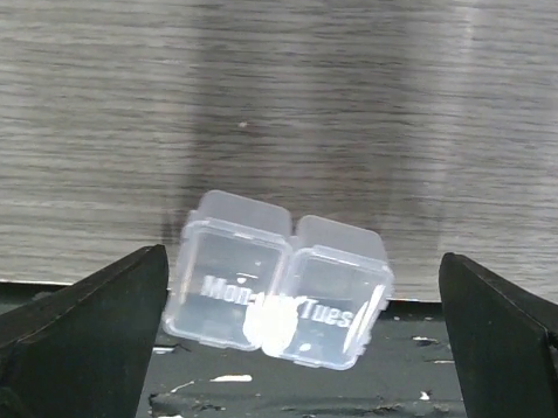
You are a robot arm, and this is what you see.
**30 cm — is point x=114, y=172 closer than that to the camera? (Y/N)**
Y

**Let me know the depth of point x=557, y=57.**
12.9 cm

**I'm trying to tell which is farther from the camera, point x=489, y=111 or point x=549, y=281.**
point x=549, y=281

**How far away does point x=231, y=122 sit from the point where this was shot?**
14.0 cm

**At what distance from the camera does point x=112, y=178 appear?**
14.9 cm

